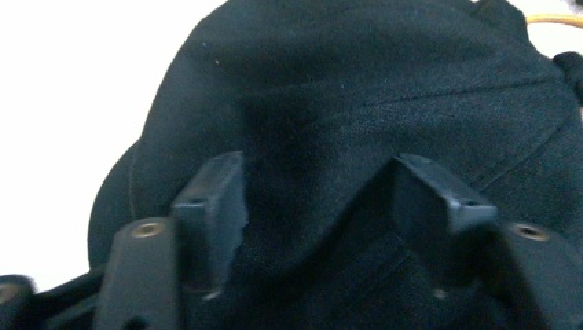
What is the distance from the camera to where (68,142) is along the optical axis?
7.55 inches

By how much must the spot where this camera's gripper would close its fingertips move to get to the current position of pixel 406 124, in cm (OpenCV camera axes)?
(3.7, -2.4, 0.9)

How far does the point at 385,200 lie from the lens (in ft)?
0.387

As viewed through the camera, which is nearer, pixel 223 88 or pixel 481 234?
pixel 481 234

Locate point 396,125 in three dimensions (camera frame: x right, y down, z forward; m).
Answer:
(0.043, -0.016, 0.122)

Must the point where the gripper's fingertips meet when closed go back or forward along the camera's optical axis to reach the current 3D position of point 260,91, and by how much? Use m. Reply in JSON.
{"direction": "forward", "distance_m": 0.028}

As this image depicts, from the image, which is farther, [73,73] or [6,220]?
[73,73]

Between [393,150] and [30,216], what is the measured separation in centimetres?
21.0

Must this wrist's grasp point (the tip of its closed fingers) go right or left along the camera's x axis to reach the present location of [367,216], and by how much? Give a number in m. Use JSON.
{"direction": "right", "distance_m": 0.020}

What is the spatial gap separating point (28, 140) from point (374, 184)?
0.217m

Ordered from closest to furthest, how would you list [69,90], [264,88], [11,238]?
[264,88], [11,238], [69,90]

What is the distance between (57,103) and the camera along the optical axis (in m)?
0.199

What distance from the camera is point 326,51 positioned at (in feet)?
0.457

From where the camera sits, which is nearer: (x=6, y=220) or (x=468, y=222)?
(x=468, y=222)

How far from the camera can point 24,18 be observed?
21.5 centimetres

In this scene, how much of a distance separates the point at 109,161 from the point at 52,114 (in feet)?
0.173

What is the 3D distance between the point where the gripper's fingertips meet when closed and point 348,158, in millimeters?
16

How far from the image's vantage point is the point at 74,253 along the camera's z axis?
0.174 m

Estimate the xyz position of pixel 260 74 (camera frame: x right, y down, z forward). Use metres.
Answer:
(-0.015, -0.044, 0.144)

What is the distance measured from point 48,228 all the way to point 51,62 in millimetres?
116

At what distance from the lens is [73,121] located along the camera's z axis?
0.196 metres

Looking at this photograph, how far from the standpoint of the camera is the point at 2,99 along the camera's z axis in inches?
7.79

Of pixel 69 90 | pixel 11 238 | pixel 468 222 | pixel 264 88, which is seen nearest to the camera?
pixel 468 222

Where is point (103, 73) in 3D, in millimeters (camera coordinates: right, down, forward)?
(-131, -64, 206)

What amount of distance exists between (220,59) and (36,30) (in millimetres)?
162

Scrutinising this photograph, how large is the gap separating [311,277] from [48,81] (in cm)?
22.0

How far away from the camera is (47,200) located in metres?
0.181
